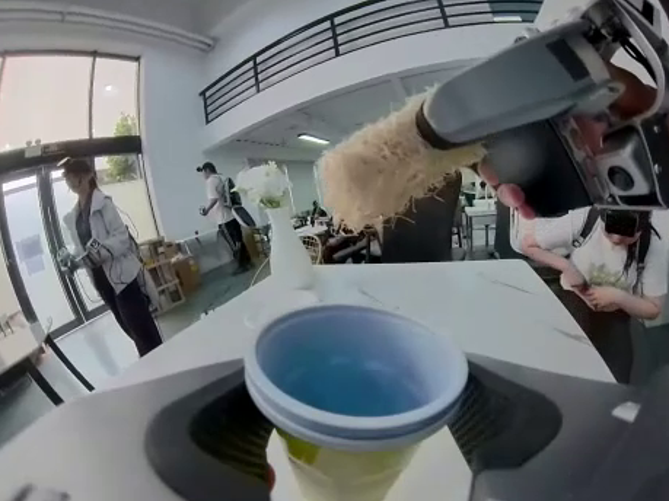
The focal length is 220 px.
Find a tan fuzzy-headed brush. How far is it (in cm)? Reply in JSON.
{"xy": [385, 166], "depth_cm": 8.6}
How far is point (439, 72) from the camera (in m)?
2.592
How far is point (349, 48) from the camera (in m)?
2.465
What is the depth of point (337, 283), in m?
0.526
